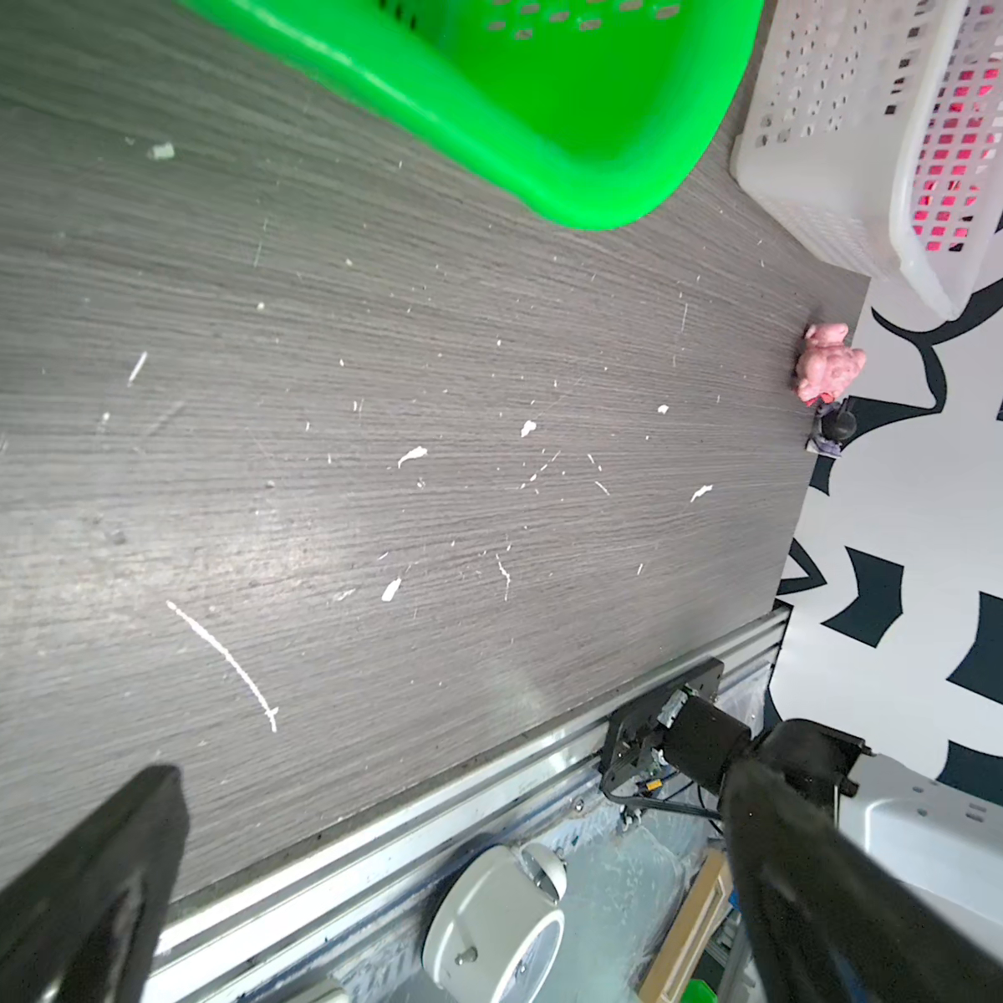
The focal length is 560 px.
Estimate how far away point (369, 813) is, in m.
0.294
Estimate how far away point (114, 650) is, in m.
0.185
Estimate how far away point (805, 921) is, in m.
0.076
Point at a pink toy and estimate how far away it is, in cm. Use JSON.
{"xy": [829, 367], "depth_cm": 49.2}
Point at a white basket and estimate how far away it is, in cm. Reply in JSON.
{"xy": [879, 148], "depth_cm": 27.1}
